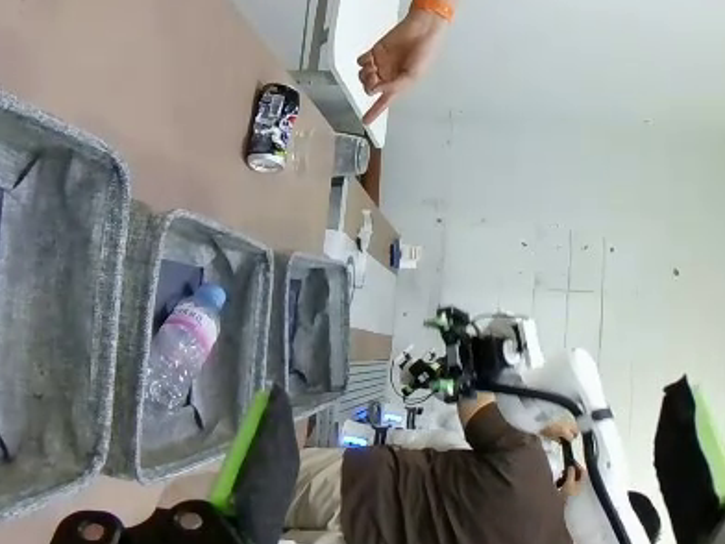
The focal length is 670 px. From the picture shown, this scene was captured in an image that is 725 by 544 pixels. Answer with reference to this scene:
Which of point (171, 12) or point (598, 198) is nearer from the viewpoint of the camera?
point (171, 12)

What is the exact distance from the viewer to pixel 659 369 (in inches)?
137.96

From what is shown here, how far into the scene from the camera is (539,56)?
3.156 meters

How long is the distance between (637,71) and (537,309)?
1.423 meters

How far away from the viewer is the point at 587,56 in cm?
305.5

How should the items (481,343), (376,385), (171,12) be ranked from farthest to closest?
1. (376,385)
2. (481,343)
3. (171,12)

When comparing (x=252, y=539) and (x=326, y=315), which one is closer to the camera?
(x=252, y=539)

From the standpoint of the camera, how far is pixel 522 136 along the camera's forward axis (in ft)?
12.521

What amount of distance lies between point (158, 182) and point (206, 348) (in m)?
0.170

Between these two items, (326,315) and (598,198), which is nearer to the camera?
(326,315)

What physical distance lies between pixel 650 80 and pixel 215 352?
3.091m

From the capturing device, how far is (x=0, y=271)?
16.46 inches

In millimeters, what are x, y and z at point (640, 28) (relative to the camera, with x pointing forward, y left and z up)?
(2735, -1255, 1106)

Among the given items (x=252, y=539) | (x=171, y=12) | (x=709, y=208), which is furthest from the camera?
(x=709, y=208)

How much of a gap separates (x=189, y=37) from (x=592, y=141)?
3.470m

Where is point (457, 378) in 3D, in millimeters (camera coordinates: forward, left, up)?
(1081, -153, -175)

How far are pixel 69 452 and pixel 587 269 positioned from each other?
3547 millimetres

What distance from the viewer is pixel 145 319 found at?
0.483 meters

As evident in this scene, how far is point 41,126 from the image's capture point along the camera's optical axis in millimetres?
352

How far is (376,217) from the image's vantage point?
2.559 metres

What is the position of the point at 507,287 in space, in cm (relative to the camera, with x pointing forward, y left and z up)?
(373.0, -81.5, -9.3)

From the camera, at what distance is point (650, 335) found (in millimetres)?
3536

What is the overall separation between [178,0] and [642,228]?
11.446 feet
